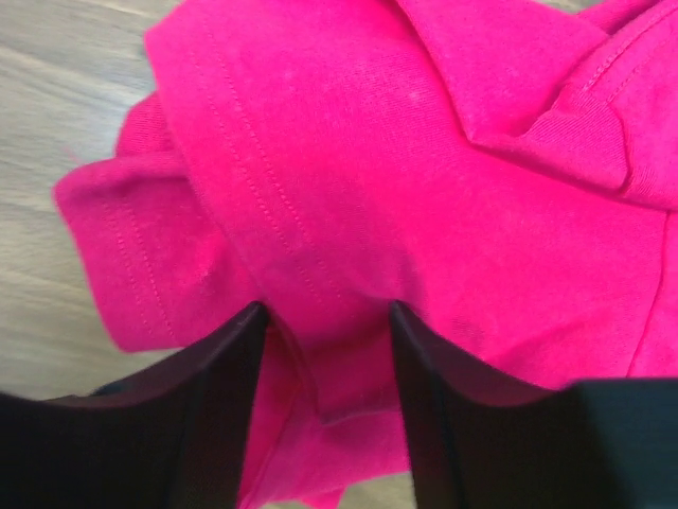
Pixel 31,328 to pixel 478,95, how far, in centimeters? 18.9 cm.
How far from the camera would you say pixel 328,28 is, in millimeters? 129 mm.
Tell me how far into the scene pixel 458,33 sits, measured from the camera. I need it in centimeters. 12.0 cm.
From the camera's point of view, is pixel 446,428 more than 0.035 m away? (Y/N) Y.
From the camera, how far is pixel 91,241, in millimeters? 141 mm.
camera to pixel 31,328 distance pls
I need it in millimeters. 167 mm.
